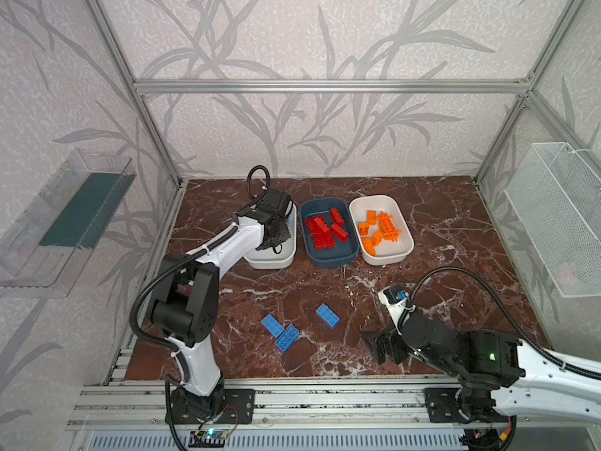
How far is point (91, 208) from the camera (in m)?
0.663
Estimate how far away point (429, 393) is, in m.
0.764
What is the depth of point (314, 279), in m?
0.963
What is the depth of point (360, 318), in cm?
89.1
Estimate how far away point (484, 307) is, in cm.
91.0
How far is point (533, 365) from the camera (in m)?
0.487
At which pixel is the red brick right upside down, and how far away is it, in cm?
(321, 242), 102.0 cm
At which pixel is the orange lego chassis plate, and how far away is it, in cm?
(386, 227), 103.4 cm
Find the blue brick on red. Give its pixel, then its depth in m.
(324, 311), 0.885 m
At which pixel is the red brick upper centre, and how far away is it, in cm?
(337, 217), 107.1 cm
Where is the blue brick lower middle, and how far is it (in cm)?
(276, 329), 85.4 cm
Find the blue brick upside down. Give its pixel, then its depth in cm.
(285, 340), 82.8 cm
